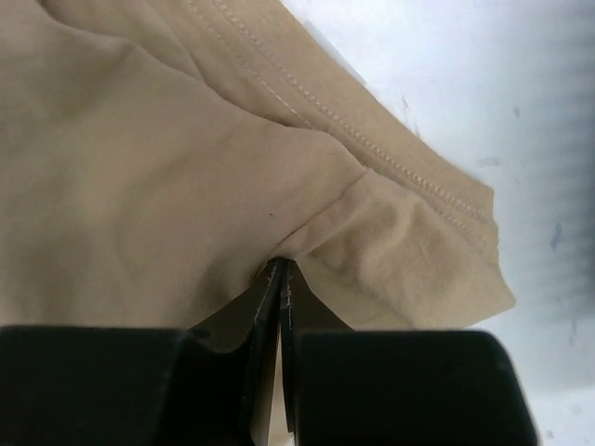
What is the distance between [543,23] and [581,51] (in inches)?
0.83

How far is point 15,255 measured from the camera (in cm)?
12.3

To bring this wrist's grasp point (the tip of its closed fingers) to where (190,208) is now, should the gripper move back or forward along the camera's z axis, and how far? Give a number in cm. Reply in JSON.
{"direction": "back", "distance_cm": 2.0}

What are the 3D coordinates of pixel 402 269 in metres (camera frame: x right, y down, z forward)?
(0.042, 0.017, 0.148)

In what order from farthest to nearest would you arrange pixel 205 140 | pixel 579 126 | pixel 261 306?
pixel 579 126
pixel 205 140
pixel 261 306

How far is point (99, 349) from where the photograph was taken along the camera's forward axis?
0.107ft

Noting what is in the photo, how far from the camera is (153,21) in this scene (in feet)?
0.383

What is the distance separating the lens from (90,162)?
119mm

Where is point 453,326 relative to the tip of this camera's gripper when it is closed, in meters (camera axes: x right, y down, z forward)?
(0.077, 0.028, 0.014)

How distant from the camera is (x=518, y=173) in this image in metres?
0.155

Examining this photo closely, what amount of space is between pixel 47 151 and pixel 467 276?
16.5 centimetres

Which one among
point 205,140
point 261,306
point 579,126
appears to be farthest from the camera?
point 579,126

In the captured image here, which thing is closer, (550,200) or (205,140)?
(205,140)

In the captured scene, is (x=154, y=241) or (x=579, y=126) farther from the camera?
(x=579, y=126)

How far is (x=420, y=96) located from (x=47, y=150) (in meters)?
0.133

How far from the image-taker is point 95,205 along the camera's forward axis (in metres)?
0.124

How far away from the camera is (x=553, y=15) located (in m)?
0.138

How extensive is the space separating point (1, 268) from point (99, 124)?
60mm

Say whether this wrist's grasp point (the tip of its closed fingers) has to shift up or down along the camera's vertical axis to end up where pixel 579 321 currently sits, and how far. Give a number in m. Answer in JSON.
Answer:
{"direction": "down", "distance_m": 0.032}

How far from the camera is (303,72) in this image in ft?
0.420

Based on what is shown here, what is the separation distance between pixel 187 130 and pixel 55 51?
0.144 feet

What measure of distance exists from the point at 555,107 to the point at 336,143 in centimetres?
9.7

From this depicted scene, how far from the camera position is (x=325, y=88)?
131 millimetres

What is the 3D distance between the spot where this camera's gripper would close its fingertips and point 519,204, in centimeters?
10.9

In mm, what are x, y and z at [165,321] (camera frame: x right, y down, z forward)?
(-50, 35, 138)

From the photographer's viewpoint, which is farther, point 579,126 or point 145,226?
point 579,126

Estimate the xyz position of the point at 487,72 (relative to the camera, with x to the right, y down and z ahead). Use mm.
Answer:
(74, -61, 141)
